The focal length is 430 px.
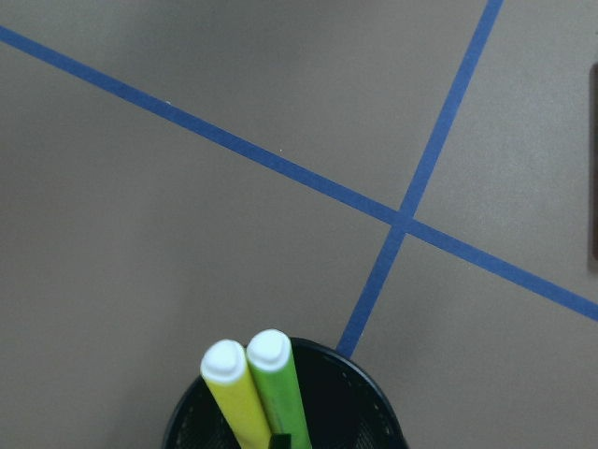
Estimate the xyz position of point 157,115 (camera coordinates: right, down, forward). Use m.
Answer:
(-0.094, -0.071, 0.285)

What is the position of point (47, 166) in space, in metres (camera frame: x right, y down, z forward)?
(-0.163, -0.037, 0.278)

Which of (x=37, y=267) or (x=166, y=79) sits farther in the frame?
(x=166, y=79)

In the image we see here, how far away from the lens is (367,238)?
0.882 feet

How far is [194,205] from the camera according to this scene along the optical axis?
0.895 ft

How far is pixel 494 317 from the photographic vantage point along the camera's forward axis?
259 mm

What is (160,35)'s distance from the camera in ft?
0.973

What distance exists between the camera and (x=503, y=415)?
0.248 m

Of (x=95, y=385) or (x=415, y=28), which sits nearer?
(x=95, y=385)

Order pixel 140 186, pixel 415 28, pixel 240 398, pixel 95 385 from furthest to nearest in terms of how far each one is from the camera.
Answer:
pixel 415 28
pixel 140 186
pixel 95 385
pixel 240 398

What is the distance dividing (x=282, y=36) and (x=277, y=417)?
0.241 meters

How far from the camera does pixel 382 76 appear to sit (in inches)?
11.44

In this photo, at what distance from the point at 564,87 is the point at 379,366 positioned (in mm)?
222

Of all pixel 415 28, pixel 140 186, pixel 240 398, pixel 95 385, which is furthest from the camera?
pixel 415 28

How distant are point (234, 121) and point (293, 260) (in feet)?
0.329

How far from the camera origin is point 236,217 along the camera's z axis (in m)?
0.271

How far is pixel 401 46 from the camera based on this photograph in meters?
0.295

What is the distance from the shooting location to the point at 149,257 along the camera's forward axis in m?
0.266

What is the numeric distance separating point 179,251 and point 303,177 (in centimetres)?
9.0

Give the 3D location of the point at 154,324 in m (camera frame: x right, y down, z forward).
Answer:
(-0.087, 0.061, 0.258)

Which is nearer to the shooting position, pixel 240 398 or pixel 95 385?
pixel 240 398

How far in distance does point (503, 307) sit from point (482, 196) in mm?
69

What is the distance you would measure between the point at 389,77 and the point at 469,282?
0.144m
